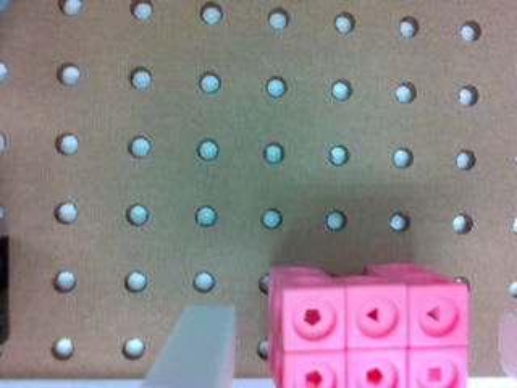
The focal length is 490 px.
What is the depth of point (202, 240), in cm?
18.7
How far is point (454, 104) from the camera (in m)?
0.196
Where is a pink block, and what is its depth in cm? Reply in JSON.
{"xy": [437, 367], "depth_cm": 16.0}
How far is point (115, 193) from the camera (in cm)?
18.4
